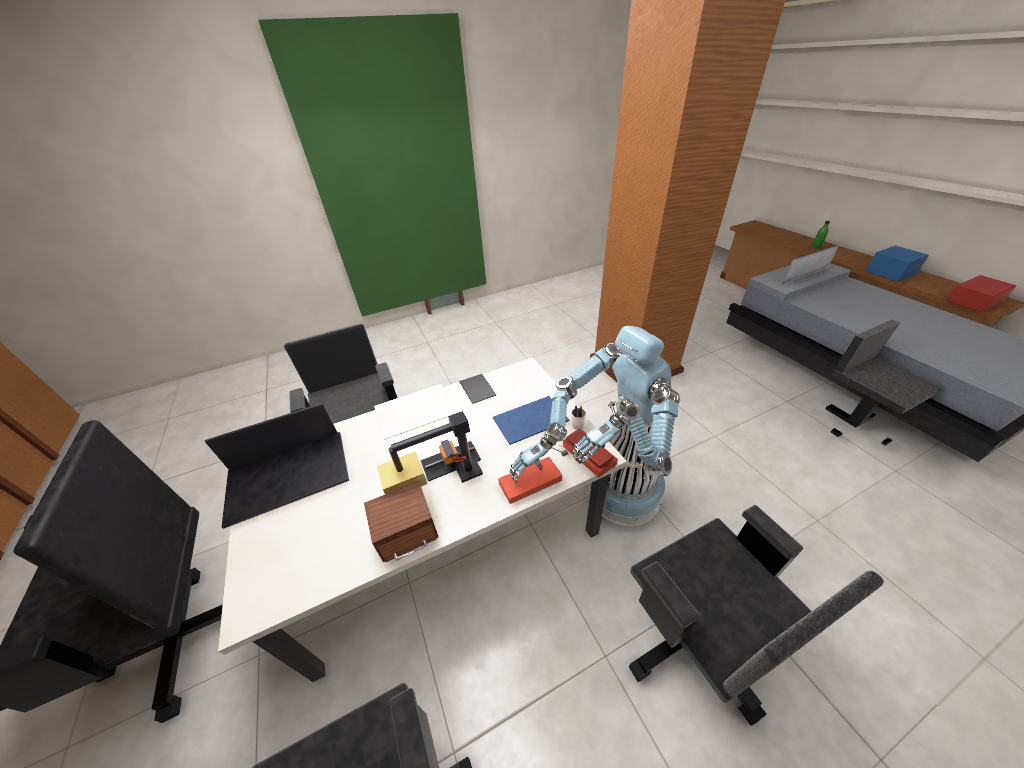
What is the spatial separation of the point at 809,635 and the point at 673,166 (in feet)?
7.615

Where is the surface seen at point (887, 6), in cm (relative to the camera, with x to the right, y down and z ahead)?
(305.6, -307.3, 313.7)

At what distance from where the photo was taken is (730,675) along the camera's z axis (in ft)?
4.676

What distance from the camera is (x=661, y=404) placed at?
1690mm

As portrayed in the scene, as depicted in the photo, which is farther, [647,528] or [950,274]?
[950,274]

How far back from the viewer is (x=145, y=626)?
1.576 metres

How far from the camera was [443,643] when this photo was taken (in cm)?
200.6

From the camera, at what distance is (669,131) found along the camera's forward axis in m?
2.210

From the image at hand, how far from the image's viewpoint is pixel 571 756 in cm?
165.8

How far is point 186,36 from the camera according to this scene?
2681 mm

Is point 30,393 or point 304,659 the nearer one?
point 304,659

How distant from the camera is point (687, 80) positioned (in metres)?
2.016

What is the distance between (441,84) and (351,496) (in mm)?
3532

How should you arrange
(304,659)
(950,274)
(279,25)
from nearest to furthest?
(304,659) → (279,25) → (950,274)

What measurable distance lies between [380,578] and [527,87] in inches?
171.60

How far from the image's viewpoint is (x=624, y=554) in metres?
2.308

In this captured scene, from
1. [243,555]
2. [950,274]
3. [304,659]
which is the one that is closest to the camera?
[243,555]

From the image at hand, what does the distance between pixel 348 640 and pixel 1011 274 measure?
5327 millimetres

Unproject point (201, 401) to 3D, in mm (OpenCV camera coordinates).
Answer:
(-2914, 164, 3617)

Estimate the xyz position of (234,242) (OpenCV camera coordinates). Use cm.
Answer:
(-249.4, -127.2, 346.4)

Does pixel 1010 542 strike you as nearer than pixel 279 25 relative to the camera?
Yes

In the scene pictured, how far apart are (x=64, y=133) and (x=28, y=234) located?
828 mm

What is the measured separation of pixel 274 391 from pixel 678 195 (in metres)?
3.751
